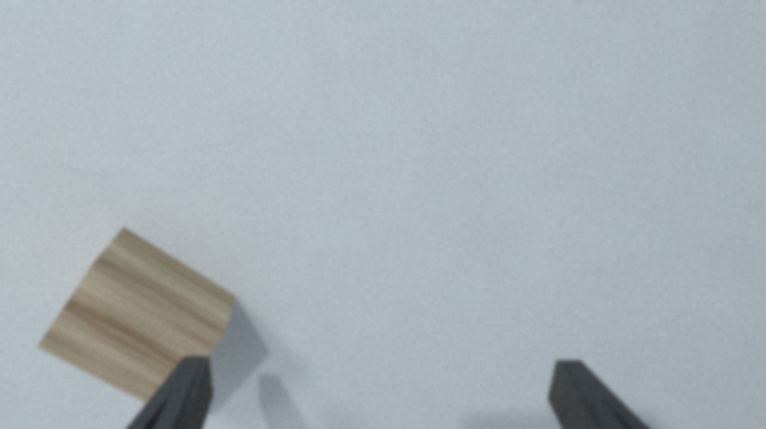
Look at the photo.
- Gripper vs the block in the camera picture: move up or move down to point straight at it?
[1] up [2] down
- [1] up
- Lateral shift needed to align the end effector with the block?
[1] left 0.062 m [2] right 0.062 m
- [1] left 0.062 m
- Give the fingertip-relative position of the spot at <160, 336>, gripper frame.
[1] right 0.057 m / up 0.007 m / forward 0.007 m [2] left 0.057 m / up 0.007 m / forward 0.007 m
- [2] left 0.057 m / up 0.007 m / forward 0.007 m
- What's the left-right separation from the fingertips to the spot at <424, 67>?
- Right 0.010 m
